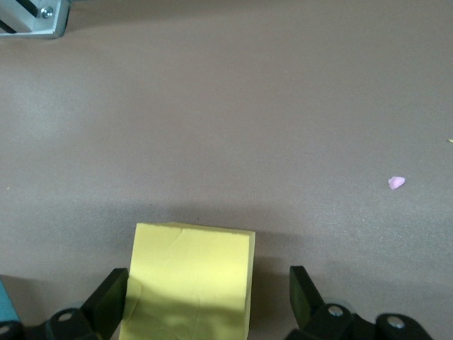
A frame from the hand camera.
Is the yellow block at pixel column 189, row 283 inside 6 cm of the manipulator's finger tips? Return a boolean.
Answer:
true
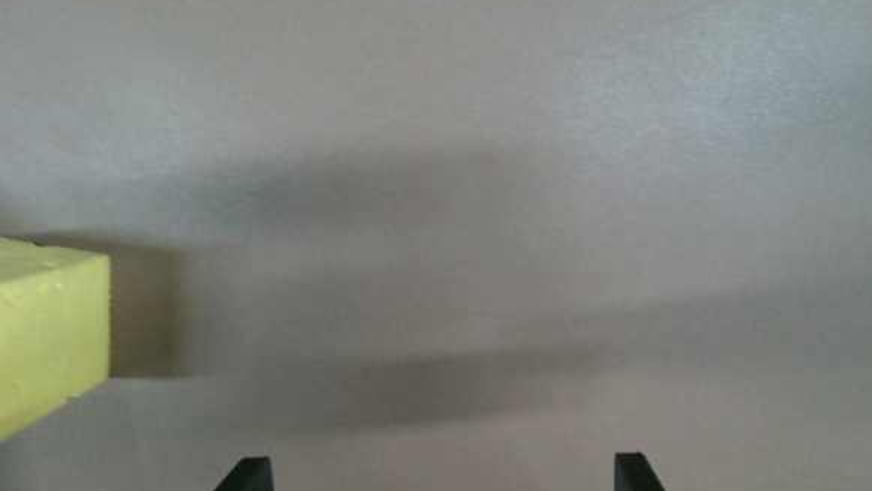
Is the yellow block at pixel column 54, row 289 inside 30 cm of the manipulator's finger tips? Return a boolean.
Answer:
true
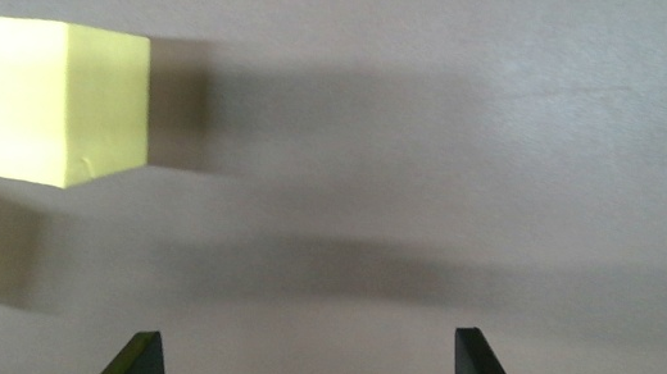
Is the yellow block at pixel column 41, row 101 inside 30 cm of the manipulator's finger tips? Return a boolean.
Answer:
true
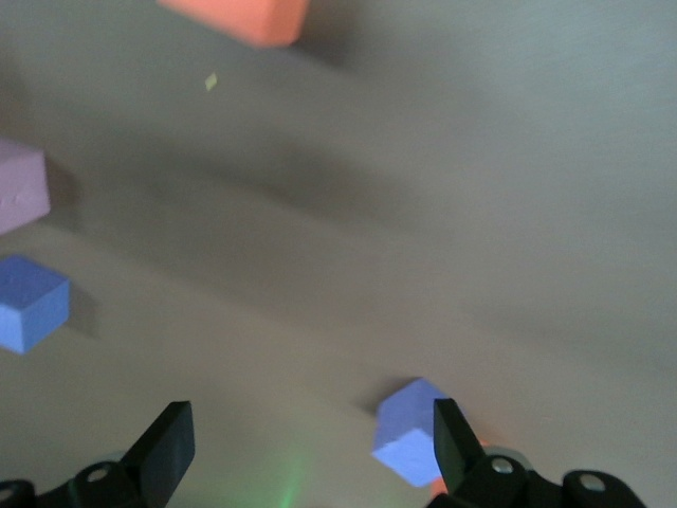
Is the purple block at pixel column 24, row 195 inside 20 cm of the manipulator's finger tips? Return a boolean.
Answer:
false
